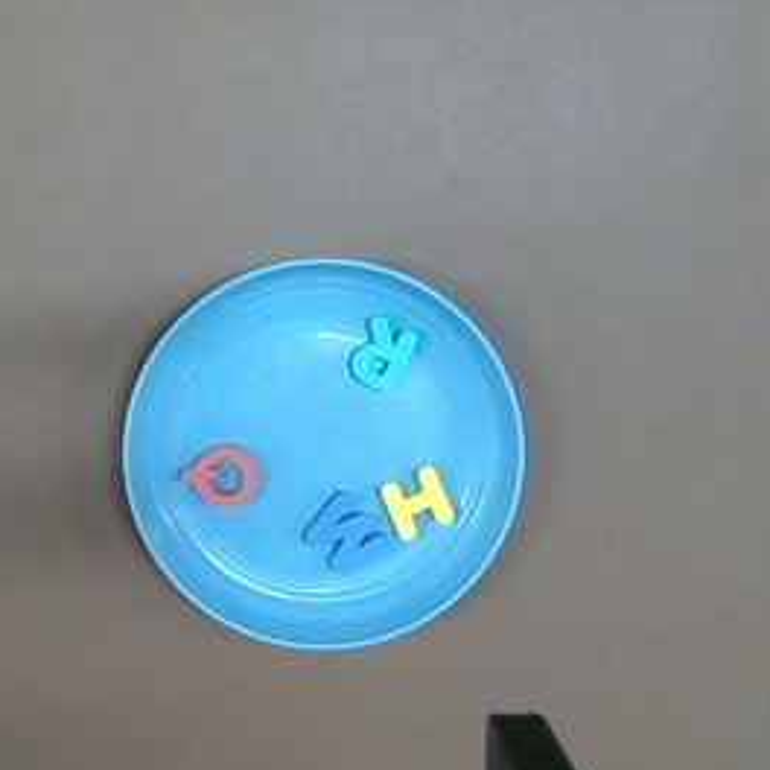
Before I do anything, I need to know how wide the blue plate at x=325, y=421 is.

Approximately 19.7 cm.

